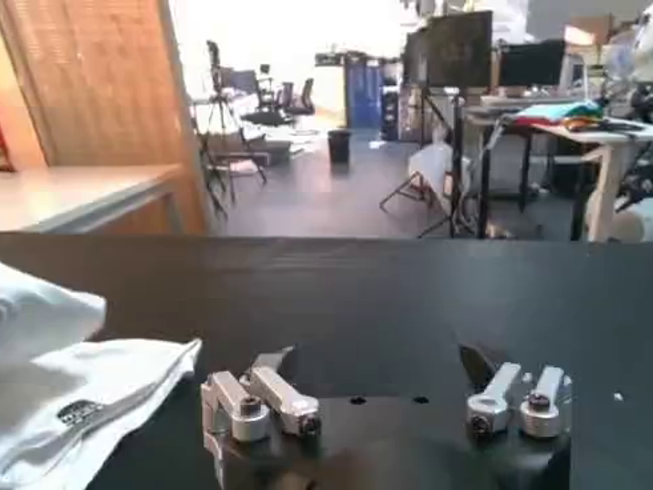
Along the camera's viewing axis, the spot at (72, 81) is 147.5 cm out.
Along the camera's viewing axis, the spot at (540, 60) is 378.9 cm out.
Along the camera's viewing axis, the spot at (615, 453) is 25.8 cm out.
Along the camera's viewing axis, the spot at (338, 378) is 35.2 cm out.
Along the camera's viewing axis, the spot at (515, 151) is 438.8 cm out.
